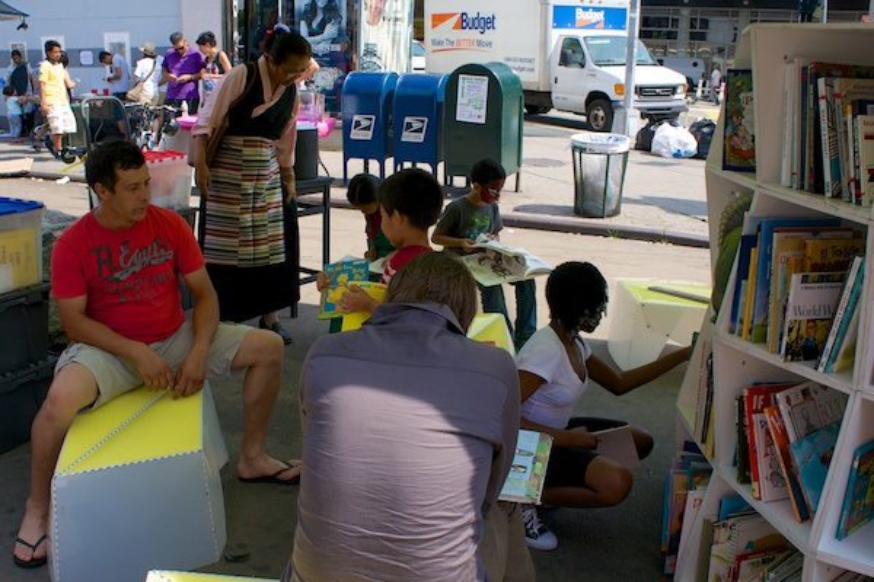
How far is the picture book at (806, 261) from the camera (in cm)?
277.5
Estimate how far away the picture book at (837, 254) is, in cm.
277.0
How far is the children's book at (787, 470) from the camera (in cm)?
280.7
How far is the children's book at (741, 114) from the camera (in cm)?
321.3
